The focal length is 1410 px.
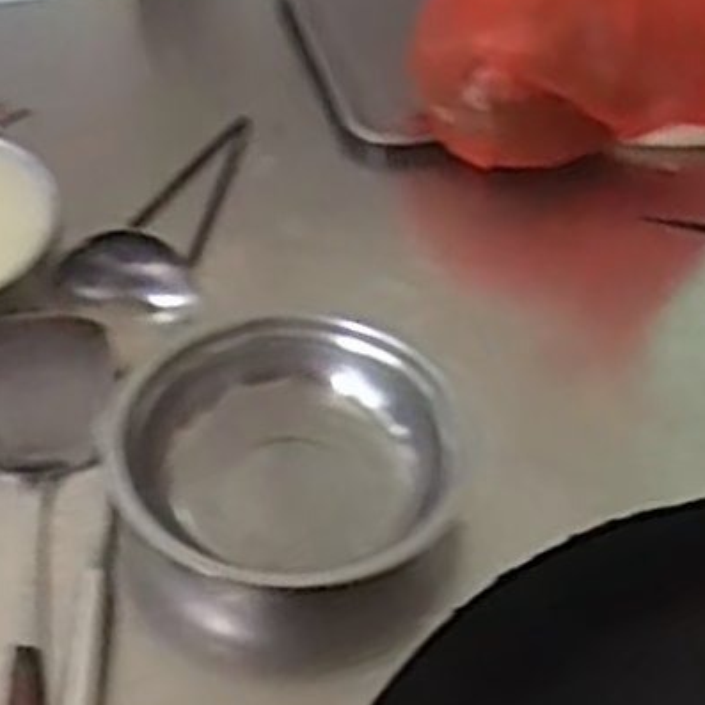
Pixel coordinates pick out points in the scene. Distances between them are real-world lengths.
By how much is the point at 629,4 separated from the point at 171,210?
0.337 m

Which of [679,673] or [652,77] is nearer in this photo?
[679,673]

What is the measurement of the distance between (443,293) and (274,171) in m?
0.161

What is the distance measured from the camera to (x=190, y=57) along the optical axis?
1100 millimetres

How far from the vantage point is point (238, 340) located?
84.0 centimetres

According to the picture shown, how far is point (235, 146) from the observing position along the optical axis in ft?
3.371

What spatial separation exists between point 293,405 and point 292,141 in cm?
26.6

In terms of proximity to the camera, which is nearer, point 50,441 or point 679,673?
point 679,673

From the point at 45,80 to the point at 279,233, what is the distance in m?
0.244

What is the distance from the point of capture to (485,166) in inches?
40.03

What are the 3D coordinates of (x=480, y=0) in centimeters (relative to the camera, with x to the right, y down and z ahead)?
(8.7, -24.0, 95.5)

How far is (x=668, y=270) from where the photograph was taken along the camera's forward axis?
985mm

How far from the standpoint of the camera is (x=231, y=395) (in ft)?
2.751

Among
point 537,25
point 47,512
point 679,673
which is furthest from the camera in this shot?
point 537,25

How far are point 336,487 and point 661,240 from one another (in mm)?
313

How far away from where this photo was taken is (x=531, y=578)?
450 millimetres

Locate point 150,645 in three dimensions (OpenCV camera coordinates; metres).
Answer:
(-0.109, 0.157, 0.759)

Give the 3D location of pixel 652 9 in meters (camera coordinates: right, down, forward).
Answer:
(0.197, -0.226, 0.927)

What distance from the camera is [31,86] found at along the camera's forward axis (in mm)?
1069

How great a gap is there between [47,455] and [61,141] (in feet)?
1.000

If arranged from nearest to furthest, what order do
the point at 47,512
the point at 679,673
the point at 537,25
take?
the point at 679,673 → the point at 47,512 → the point at 537,25

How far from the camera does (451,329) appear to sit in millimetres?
944

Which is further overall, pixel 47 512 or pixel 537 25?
pixel 537 25
